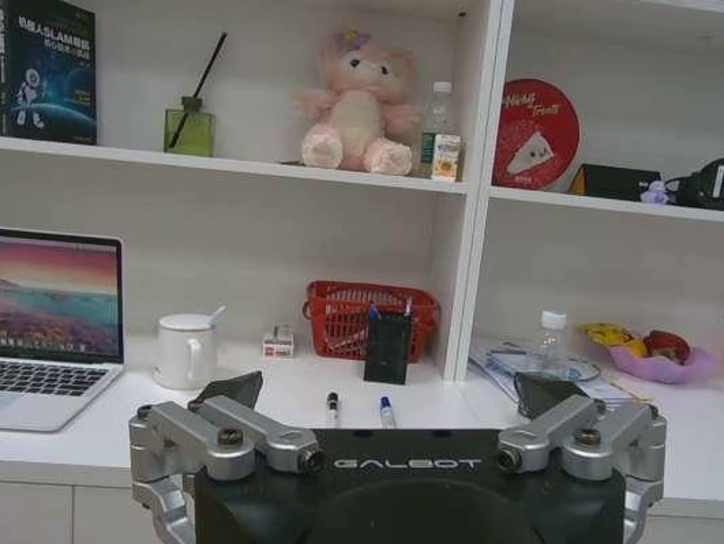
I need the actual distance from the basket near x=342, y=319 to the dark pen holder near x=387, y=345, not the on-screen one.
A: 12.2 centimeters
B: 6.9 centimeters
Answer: A
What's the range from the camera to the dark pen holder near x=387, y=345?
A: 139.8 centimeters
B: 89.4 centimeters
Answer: B
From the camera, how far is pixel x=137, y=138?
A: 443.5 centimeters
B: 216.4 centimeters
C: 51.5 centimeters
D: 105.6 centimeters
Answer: D
